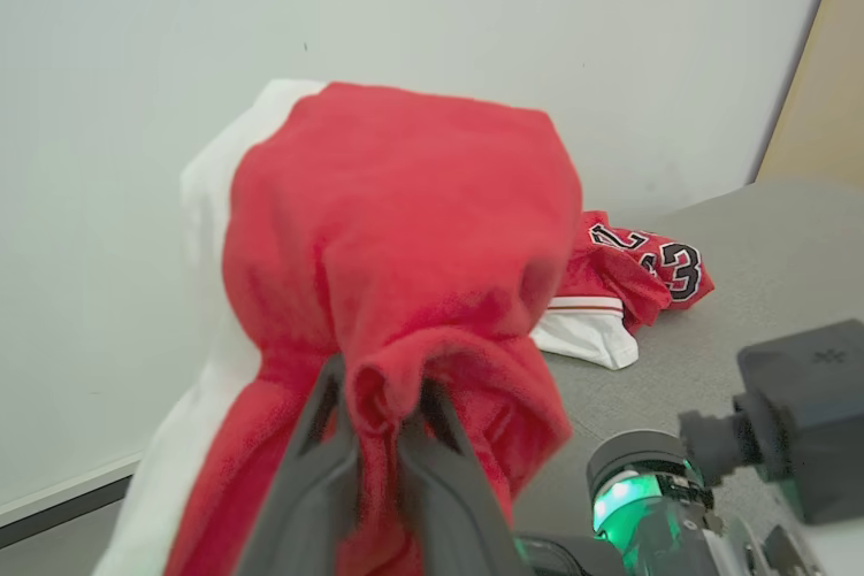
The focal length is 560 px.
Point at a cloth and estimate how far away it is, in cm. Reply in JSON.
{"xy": [636, 275], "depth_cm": 55.0}
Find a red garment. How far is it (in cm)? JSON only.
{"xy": [402, 232], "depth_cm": 10.0}
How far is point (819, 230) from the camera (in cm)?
77.4
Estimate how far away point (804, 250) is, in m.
0.73
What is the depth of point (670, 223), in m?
0.82
